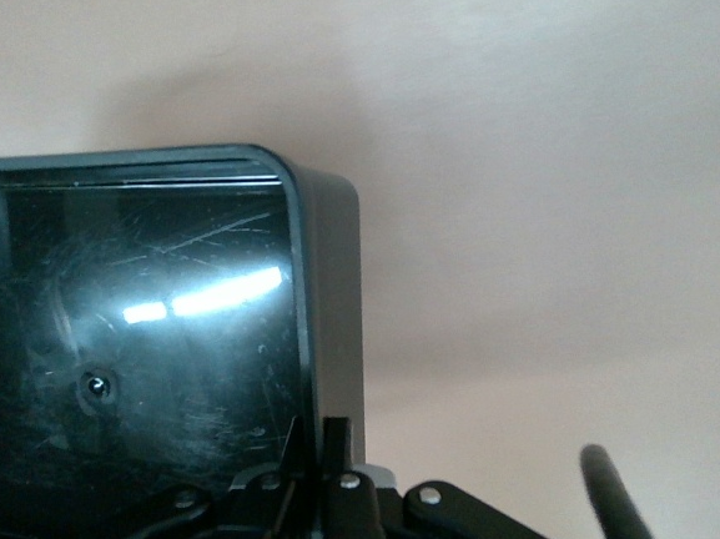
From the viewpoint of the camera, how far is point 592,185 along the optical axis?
14.41 inches

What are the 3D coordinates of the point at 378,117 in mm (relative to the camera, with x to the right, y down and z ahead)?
(14, -112, 357)

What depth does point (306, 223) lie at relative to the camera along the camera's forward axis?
12.0cm

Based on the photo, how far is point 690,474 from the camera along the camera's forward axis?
45.5 centimetres

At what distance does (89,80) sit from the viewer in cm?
35.8

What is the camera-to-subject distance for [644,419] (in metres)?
0.436

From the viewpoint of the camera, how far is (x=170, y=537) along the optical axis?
100mm

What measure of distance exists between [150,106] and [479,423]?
38.9 centimetres

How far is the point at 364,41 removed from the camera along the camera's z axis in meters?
0.339

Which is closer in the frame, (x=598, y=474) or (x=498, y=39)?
(x=598, y=474)

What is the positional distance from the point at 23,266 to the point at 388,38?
26.8 centimetres

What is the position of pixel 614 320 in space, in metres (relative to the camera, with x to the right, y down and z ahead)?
(0.213, 0.042, 0.404)

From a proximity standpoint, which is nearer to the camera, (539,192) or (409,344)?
(539,192)

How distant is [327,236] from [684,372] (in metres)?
0.412

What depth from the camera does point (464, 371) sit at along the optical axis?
1.409 feet

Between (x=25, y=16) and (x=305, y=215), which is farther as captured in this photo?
(x=25, y=16)

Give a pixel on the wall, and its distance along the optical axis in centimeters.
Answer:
(451,240), 38.7 centimeters

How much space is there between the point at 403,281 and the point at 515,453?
206mm
